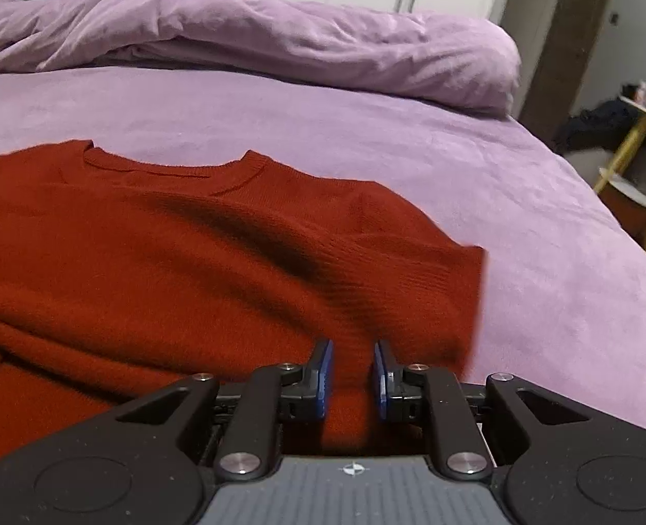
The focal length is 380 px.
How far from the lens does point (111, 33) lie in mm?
592

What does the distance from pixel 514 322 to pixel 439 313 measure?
0.070 meters

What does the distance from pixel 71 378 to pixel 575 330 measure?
0.283m

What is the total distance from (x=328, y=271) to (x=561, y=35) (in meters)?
3.399

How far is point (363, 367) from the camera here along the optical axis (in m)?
0.137

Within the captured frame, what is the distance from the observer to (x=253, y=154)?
0.307m

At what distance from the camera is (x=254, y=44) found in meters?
0.615

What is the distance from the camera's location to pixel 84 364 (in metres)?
0.129

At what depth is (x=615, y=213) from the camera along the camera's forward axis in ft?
4.711

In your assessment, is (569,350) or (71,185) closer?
(569,350)

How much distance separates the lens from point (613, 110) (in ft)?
4.692

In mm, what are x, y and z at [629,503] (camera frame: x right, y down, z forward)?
(45, 37, 34)

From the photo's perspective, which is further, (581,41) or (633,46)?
(581,41)

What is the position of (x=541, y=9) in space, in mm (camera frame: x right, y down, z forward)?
(1828, -2190, 2337)

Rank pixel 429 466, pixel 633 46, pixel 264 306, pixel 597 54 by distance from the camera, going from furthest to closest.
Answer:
pixel 597 54
pixel 633 46
pixel 264 306
pixel 429 466

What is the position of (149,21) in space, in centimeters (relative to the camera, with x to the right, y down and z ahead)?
(-35.6, -47.3, 59.1)

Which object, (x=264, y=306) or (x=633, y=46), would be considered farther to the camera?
(x=633, y=46)

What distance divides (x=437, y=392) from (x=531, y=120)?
3.388 metres

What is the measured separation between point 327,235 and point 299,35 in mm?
570

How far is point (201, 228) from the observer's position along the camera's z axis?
0.204 m

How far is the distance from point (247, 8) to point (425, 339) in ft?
2.298

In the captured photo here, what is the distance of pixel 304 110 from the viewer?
481 mm

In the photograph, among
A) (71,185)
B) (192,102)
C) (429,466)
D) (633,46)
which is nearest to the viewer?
(429,466)
